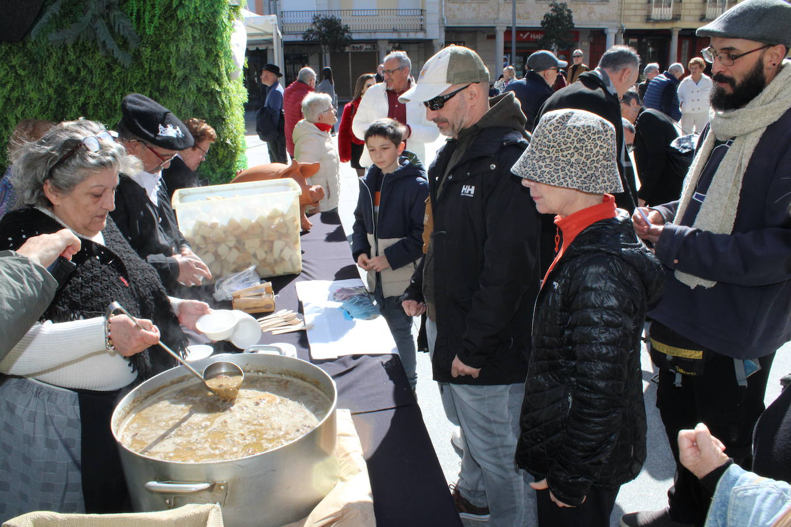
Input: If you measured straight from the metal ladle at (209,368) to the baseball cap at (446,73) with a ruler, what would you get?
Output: Roughly 104.9 centimetres in a straight line.
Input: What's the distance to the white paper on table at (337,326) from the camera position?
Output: About 232.1 centimetres.
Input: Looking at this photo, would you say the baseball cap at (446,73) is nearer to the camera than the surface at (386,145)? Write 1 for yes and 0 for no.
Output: 1
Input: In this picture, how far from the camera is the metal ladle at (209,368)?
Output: The depth is 165.1 centimetres.
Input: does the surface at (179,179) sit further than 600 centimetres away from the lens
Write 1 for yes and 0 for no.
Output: 0
